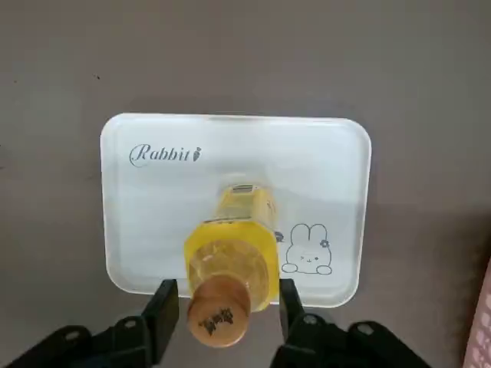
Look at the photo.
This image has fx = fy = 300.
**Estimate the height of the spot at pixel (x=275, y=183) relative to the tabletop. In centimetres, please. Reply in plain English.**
Relative to the tabletop, the height of the spot at pixel (x=275, y=183) is 0.0 cm.

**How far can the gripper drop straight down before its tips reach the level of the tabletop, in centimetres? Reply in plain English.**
The tool tip's height over the tabletop is 19.7 cm.

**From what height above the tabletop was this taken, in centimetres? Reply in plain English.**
The camera is 34.2 cm above the tabletop.

